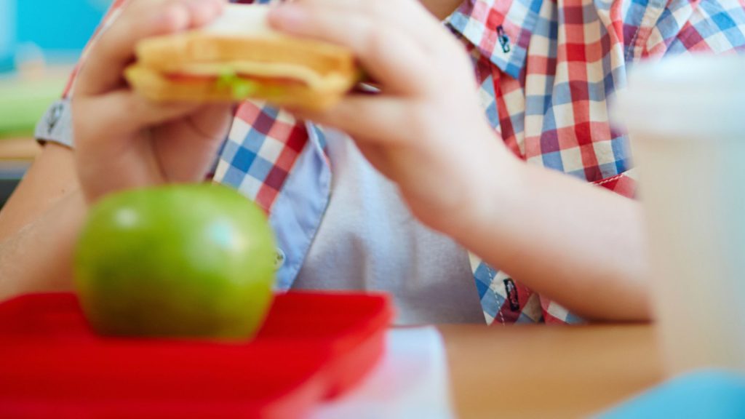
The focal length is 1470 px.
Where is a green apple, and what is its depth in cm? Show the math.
Pixel: (176, 263)
Opposite edges: (74, 263), (274, 262)
Apparent span = √((274 − 74)² + (263 − 262)²) = 200 px
Physical span ≈ 8.5 cm
Distance = focal length × physical span / apparent span = 1470 × 8.5 / 200 = 62.5 cm
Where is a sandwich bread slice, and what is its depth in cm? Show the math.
Pixel: (243, 65)
Opposite edges: (129, 67), (359, 71)
Apparent span = √((359 − 129)² + (71 − 67)²) = 230 px
Physical span ≈ 10.5 cm
Distance = focal length × physical span / apparent span = 1470 × 10.5 / 230 = 67.1 cm
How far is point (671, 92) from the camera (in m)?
0.655
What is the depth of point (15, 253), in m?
1.001
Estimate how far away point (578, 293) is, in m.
0.884
